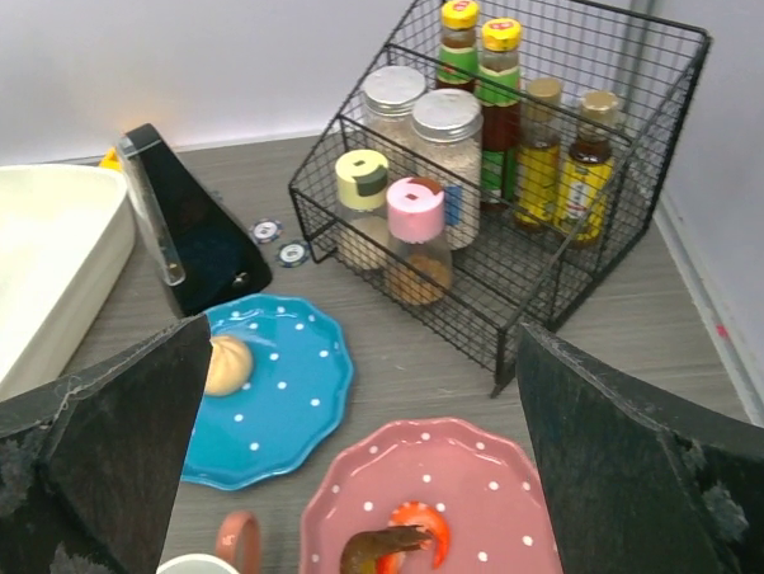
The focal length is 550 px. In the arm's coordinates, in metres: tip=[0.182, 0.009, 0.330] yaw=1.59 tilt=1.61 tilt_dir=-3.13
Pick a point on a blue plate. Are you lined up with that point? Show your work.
Blue plate: pixel (265, 423)
Going straight down, the gripper lands: below the image
Offset right in the image ~ -0.141 m
Offset up in the image ~ 0.136 m
Image right, in the arm's axes = (cos(yaw), sin(yaw)) = (cos(1.59), sin(1.59)) = (-0.019, 1.000)
Image up, in the arm's axes = (-sin(yaw), cos(yaw)) = (-1.000, -0.019)
Move = offset right * image right + offset up * image up = -0.141 * (-0.019, 1.000) + 0.136 * (-1.000, -0.019) = (-0.133, -0.144) m
Goal = tip + move = (0.182, 0.009) + (-0.133, -0.144) = (0.049, -0.135) m
Length of the move = sqrt((-0.133)**2 + (-0.144)**2) = 0.196 m
Lined up (within 0.02 m)? 0.196 >= 0.02, so no
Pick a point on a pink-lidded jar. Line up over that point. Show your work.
Pink-lidded jar: pixel (421, 203)
Going straight down, the gripper lands: below the image
Offset right in the image ~ 0.015 m
Offset up in the image ~ 0.250 m
Image right, in the arm's axes = (cos(yaw), sin(yaw)) = (cos(1.59), sin(1.59)) = (-0.019, 1.000)
Image up, in the arm's axes = (-sin(yaw), cos(yaw)) = (-1.000, -0.019)
Move = offset right * image right + offset up * image up = 0.015 * (-0.019, 1.000) + 0.250 * (-1.000, -0.019) = (-0.250, 0.010) m
Goal = tip + move = (0.182, 0.009) + (-0.250, 0.010) = (-0.068, 0.019) m
Length of the move = sqrt((-0.250)**2 + 0.010**2) = 0.250 m
Already lined up (within 0.02 m)? 0.250 >= 0.02, so no
